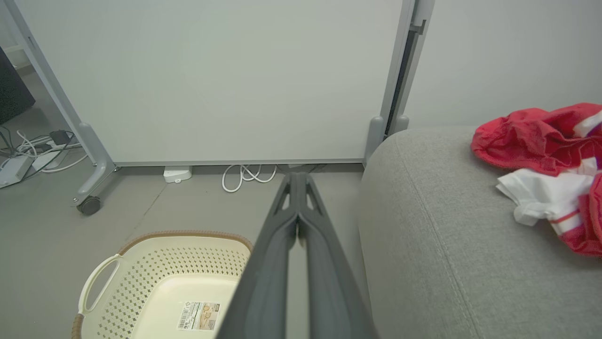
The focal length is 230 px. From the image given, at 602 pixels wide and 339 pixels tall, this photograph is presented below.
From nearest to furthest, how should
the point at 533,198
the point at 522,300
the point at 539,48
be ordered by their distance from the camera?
the point at 522,300
the point at 533,198
the point at 539,48

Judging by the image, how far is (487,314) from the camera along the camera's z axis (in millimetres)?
192

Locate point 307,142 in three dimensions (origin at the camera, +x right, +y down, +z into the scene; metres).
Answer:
(0.028, -0.083, 0.773)

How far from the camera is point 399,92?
66.9 cm

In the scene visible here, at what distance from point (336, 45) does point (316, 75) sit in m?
0.091

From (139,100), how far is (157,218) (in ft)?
1.211

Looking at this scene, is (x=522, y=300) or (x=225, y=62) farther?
(x=225, y=62)

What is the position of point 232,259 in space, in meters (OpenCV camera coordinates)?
(-0.152, 0.209, 0.518)

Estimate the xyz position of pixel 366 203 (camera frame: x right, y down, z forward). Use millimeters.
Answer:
(140, 74, 477)

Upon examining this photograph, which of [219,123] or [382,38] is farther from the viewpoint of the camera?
[219,123]

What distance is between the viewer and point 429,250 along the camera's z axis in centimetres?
26.2

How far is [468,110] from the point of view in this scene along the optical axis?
0.692 meters

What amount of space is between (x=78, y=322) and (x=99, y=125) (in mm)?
623

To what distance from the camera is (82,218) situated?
725 millimetres

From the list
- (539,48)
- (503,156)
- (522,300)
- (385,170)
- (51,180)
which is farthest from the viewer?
(51,180)

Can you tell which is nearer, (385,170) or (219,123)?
(385,170)

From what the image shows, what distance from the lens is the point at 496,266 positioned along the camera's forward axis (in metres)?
0.216

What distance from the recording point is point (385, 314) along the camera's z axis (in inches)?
12.56

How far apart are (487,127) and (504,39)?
434mm

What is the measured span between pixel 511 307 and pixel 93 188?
1040 millimetres

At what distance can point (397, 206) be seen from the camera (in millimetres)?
340

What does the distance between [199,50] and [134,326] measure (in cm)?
66.5

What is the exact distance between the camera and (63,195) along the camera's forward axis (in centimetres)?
81.4
